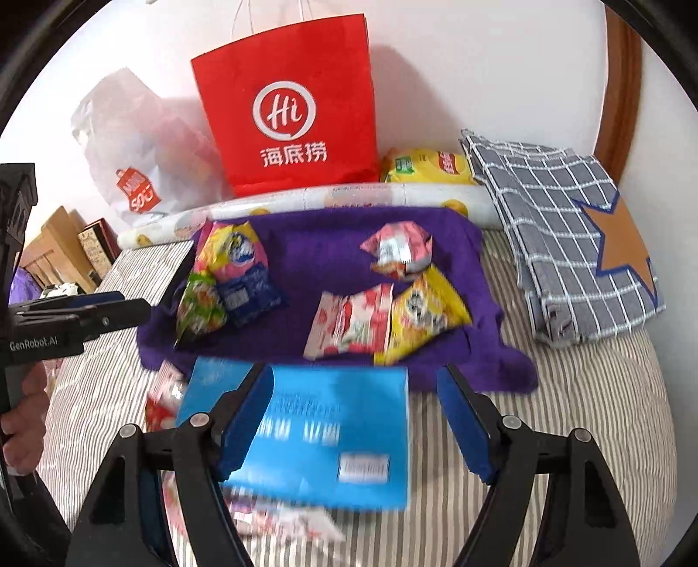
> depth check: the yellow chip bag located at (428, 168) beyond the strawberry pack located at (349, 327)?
yep
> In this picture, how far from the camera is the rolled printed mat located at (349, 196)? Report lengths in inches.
roughly 12.2 inches
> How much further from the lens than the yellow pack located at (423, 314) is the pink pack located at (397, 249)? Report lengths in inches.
roughly 2.0 inches
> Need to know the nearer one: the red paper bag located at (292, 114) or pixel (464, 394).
pixel (464, 394)
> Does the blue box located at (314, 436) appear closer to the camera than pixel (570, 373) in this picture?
yep
